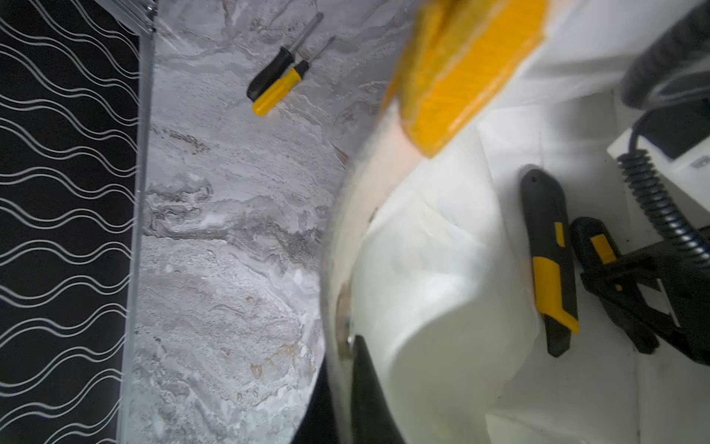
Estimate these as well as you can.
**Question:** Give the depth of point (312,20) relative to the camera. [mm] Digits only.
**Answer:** 339

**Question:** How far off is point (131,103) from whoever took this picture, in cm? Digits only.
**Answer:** 41.0

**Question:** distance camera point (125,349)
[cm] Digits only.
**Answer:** 34.0

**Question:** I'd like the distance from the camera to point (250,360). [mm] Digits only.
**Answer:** 292

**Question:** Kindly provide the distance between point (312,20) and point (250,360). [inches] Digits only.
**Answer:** 16.4

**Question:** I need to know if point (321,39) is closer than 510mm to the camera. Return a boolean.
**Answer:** True

